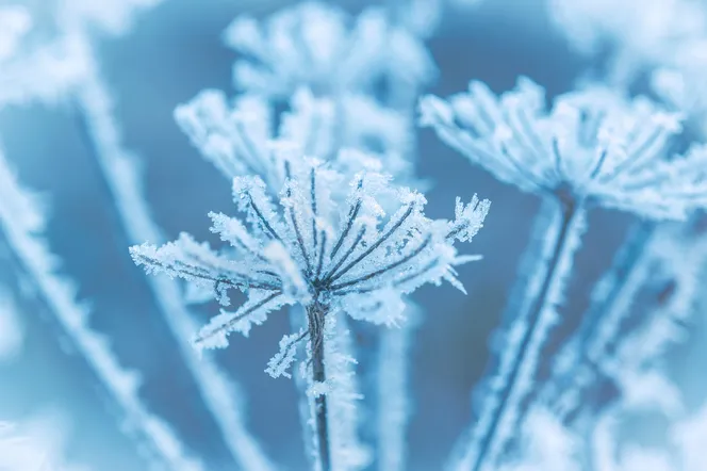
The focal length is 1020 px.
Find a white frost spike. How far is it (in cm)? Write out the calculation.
Location: (239, 320)
Edges: (195, 344), (282, 295)
Apparent span = sqrt((282 - 195)^2 + (344 - 295)^2) = 100 px
Physical span ≈ 1.6 cm
Depth = focal length * physical span / apparent span = 1020 * 1.6 / 100 = 16.3 cm
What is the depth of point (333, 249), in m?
0.164
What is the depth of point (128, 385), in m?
0.229
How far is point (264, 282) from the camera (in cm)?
16.3
